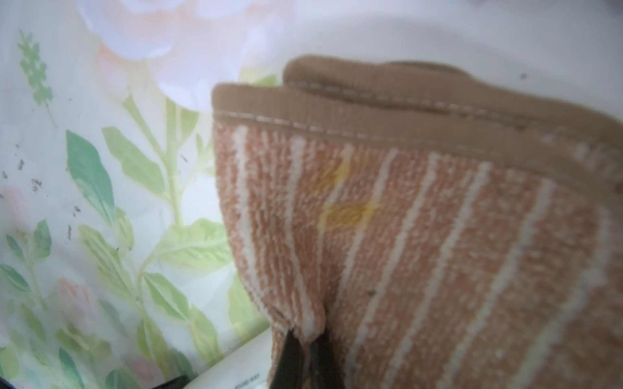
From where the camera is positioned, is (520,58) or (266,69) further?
(266,69)

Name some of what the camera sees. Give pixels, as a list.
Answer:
- tube (232,373)

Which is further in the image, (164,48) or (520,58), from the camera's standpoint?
(164,48)

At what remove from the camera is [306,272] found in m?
0.08

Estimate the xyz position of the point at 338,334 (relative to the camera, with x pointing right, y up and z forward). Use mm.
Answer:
(12, -47, 81)

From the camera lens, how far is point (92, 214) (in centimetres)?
13.6

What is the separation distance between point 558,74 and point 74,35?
20.2 centimetres

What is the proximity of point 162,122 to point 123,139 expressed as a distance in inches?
1.14

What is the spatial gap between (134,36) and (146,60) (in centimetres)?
1.1

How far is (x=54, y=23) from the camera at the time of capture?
111 mm

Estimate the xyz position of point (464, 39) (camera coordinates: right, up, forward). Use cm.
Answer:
(5.0, 4.8, 6.9)

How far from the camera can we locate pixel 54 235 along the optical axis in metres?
0.15

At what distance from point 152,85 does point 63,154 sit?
0.270 feet

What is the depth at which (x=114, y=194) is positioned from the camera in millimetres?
127

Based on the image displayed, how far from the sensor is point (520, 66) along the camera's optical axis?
0.220 ft

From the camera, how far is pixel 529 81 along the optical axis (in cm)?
6.7

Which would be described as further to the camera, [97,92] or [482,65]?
[97,92]

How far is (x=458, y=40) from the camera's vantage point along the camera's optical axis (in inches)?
2.75
